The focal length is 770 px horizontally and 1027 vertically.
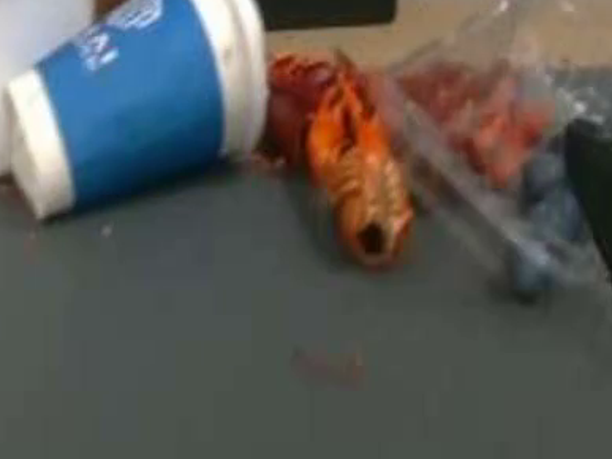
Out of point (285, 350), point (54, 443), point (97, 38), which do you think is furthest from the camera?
point (97, 38)

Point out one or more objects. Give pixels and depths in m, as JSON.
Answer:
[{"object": "cup", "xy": [144, 78], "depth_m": 0.361}]

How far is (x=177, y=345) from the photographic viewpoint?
0.291 m

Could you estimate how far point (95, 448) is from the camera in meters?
0.245

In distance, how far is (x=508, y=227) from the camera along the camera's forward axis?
0.311m

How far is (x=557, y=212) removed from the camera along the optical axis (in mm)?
347

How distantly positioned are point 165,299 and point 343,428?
0.090 meters

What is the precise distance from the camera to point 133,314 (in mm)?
304

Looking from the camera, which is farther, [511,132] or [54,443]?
[511,132]

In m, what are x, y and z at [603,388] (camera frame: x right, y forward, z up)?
(0.099, 0.288, -0.039)

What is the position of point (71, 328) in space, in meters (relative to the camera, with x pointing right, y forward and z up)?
(-0.091, 0.296, -0.029)

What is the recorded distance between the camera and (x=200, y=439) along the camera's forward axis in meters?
0.252

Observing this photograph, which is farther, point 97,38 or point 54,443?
point 97,38

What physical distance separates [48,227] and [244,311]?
0.111m

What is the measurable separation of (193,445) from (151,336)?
0.053 m

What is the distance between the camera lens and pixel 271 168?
0.420 metres

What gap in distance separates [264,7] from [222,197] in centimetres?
29.9

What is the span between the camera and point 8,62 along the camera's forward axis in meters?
0.367
